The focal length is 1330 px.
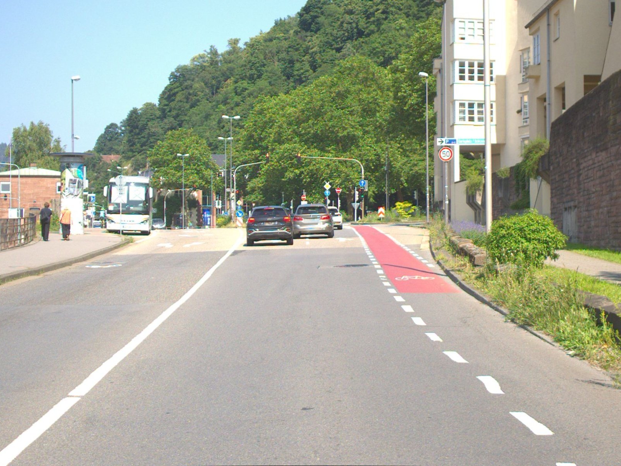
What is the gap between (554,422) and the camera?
9.79 meters

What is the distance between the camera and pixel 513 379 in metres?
12.2

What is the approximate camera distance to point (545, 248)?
23.5m

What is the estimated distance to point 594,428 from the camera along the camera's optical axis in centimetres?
948

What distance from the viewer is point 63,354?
14013 mm

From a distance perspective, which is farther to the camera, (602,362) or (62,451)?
(602,362)

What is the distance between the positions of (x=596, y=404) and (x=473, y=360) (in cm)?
291

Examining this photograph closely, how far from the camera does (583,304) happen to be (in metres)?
15.7

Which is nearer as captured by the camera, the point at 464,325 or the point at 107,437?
the point at 107,437

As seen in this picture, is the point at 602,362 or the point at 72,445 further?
the point at 602,362

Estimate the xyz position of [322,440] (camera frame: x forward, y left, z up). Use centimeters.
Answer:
(886, -8, -137)

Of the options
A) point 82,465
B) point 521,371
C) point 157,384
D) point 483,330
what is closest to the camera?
point 82,465

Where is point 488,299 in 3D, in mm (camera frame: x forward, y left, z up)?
(21341, -2859, -1063)

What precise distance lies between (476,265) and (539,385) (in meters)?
16.8

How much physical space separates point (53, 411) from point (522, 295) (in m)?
9.18

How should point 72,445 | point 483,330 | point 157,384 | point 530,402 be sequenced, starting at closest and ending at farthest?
1. point 72,445
2. point 530,402
3. point 157,384
4. point 483,330

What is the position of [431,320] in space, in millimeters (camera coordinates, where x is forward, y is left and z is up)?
(17895, -1622, -1169)

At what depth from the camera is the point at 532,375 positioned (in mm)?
12447

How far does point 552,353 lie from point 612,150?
20.0 m

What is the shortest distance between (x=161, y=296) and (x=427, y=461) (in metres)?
15.5

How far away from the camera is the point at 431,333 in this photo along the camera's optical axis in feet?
53.0

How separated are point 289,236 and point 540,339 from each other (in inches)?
1349

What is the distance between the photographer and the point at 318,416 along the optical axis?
32.3 feet
